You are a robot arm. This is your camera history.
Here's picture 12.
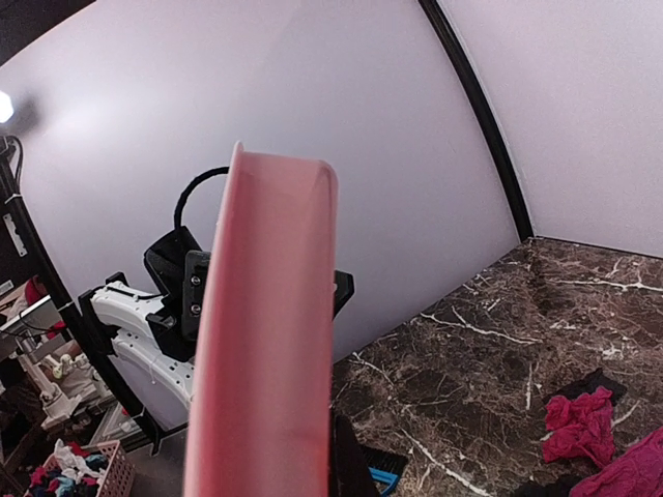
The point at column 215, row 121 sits 628 millimeters from the camera.
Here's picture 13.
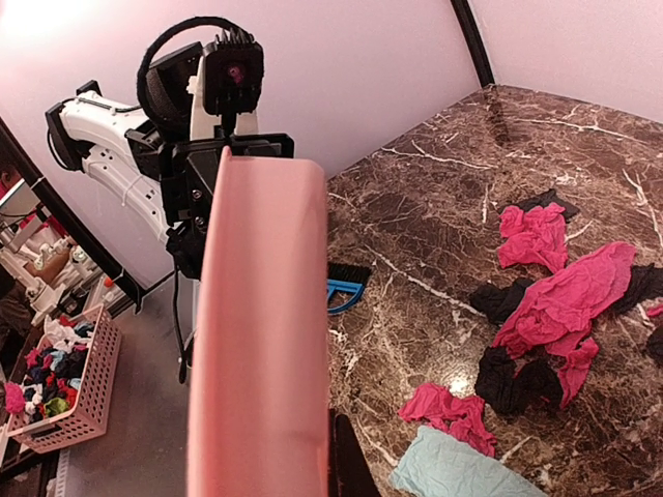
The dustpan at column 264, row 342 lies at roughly 75 millimeters from the camera.
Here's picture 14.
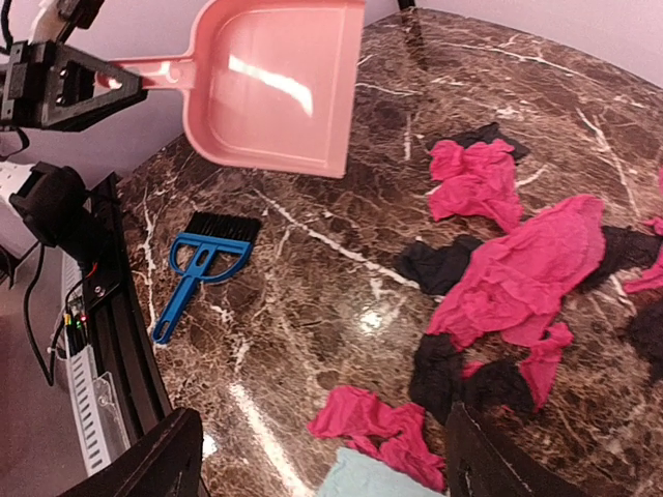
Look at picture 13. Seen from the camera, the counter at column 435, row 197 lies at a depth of 522 millimeters.
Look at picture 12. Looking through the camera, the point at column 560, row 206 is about 665 millimeters away.
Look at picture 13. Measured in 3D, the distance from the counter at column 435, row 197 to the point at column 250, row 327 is 494 millimeters.
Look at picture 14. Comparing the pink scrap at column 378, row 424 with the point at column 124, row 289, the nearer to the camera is the pink scrap at column 378, row 424.
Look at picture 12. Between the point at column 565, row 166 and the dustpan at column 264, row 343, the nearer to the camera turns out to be the dustpan at column 264, row 343.
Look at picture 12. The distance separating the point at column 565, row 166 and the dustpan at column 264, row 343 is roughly 758 millimeters.
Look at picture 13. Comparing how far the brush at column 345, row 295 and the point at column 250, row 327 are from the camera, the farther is the brush at column 345, row 295.
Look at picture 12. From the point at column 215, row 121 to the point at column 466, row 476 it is 690 millimeters.
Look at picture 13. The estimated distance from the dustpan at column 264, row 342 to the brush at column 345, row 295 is 389 millimeters.
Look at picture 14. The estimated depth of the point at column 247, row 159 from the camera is 261 millimeters.
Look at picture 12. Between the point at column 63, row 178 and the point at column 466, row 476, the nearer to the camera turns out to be the point at column 466, row 476.
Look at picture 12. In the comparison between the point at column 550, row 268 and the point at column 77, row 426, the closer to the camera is the point at column 550, row 268.
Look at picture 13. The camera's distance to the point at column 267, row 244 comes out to 89 millimeters.
